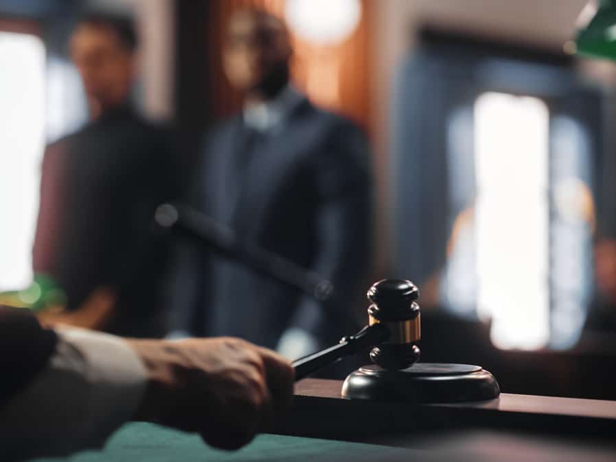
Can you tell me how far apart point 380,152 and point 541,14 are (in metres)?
1.95

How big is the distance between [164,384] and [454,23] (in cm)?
592

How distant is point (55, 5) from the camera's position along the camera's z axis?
15.7ft

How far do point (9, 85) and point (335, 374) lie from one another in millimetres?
3803

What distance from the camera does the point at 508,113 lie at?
681 cm

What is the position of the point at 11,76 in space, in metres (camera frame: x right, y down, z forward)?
(-1.41, -0.74, 4.67)

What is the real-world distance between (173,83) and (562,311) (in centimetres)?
352

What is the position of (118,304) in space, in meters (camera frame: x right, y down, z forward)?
(-0.64, 0.25, 3.32)

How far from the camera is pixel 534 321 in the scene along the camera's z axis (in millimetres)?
6992

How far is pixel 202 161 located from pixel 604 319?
2.55m

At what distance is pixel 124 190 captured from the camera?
358cm

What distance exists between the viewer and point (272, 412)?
0.92m

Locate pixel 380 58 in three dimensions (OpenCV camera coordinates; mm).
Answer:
(460, -1089, 6112)

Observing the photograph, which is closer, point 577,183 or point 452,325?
point 452,325

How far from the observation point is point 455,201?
632cm

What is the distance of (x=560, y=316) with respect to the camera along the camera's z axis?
710 centimetres

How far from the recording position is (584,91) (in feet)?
23.8

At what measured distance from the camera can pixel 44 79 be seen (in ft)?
15.4

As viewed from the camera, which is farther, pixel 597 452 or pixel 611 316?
pixel 611 316

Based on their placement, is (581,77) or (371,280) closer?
(371,280)

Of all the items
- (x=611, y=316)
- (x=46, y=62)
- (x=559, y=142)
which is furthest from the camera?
(x=559, y=142)

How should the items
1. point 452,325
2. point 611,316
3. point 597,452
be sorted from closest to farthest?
1. point 597,452
2. point 452,325
3. point 611,316

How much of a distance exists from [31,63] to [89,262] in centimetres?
163
